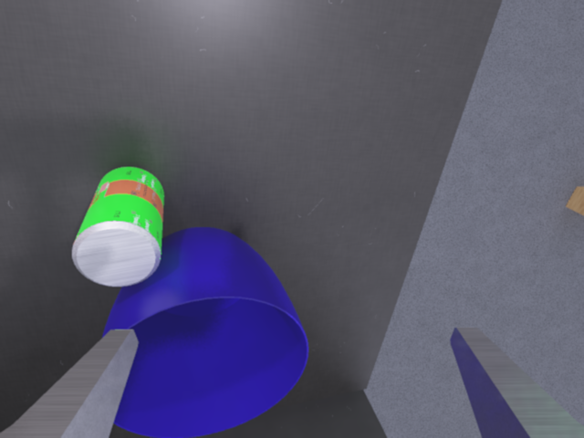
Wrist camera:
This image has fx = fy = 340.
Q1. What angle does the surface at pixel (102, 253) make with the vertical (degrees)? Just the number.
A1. 90

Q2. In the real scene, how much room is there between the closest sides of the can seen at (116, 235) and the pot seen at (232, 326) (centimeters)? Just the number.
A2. 0.8

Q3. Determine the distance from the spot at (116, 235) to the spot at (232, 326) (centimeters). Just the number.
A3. 26.0

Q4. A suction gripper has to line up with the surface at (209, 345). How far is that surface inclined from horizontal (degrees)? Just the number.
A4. 75

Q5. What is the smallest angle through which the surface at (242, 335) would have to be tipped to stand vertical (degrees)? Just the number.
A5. 13

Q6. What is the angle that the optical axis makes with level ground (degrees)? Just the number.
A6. 55

